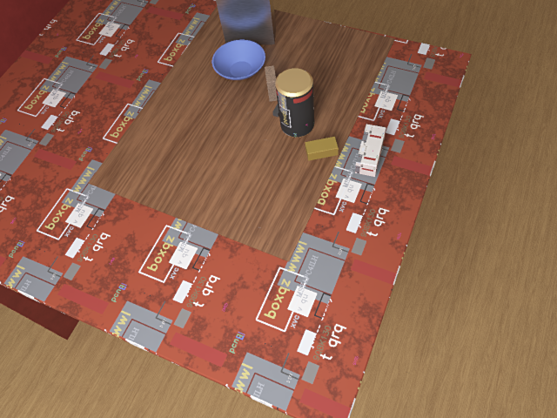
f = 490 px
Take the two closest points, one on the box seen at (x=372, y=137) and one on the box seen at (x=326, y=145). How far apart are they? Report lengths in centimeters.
3.9

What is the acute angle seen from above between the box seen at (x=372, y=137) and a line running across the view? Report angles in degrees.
73

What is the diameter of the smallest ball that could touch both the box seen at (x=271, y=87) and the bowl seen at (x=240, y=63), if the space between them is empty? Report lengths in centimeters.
2.0

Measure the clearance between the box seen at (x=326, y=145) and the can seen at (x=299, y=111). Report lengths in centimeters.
2.7

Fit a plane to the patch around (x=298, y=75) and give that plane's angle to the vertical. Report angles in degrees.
90

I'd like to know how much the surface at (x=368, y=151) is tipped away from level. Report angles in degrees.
0

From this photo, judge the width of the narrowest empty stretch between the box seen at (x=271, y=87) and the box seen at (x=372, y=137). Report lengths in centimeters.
19.1

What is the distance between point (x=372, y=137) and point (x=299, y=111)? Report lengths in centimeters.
14.0

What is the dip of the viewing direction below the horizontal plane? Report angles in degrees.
60

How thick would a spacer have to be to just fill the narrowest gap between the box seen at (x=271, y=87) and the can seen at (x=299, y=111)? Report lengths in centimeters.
4.2

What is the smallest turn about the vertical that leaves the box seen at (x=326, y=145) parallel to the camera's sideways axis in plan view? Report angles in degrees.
10

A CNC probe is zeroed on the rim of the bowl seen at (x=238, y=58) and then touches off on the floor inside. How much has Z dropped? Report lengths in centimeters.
2.9

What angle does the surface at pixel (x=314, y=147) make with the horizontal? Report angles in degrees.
2

